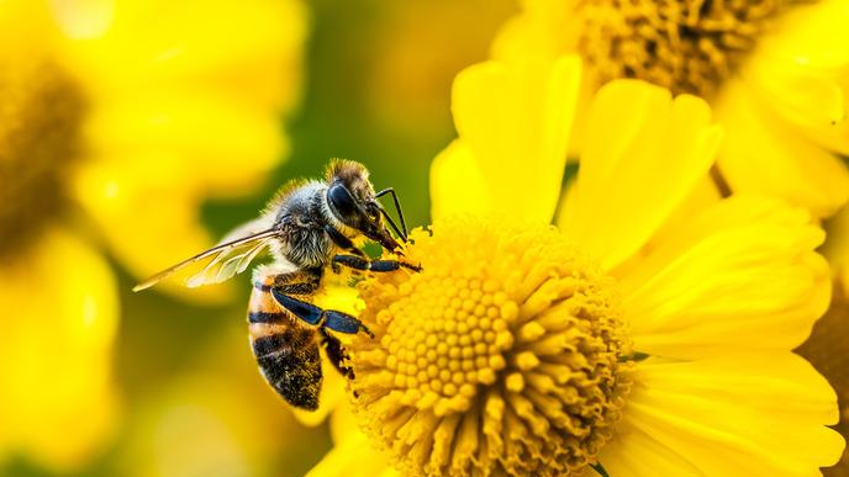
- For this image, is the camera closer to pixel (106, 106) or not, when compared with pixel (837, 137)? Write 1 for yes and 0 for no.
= 0
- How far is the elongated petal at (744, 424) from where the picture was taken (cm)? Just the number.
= 9.9
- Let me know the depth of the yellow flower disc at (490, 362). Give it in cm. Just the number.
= 9.9
